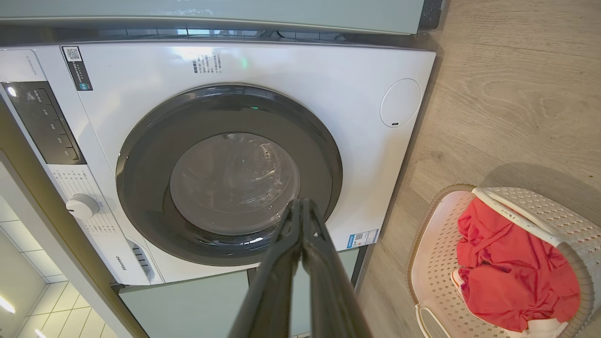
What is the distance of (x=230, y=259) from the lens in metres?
0.63

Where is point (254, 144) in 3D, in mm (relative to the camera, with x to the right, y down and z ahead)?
(-100, -54, 529)

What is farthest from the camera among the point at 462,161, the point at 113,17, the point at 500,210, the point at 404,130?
the point at 404,130

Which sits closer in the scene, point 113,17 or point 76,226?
point 113,17

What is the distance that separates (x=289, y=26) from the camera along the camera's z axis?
43.3cm

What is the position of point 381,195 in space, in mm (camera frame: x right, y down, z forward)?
(248, 83, 695)

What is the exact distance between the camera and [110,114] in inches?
16.59

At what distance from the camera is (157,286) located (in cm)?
66.6

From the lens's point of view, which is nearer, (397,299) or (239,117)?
(239,117)

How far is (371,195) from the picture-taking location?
686 mm

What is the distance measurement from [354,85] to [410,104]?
0.17 metres

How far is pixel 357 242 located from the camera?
0.79m

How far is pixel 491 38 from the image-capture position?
16.71 inches

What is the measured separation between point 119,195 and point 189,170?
148 mm

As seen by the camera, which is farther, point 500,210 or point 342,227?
point 342,227

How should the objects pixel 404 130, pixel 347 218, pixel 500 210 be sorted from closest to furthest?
pixel 500 210
pixel 404 130
pixel 347 218

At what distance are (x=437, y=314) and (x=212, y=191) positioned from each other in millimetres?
553

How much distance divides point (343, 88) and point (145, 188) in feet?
1.56

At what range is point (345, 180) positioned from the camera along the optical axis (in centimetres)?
62.7

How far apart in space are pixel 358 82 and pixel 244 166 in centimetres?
32.4

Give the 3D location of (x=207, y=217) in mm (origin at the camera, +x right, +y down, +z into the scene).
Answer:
(-235, 127, 597)

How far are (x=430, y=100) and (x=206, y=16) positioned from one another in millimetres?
532

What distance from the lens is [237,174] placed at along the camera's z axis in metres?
0.57
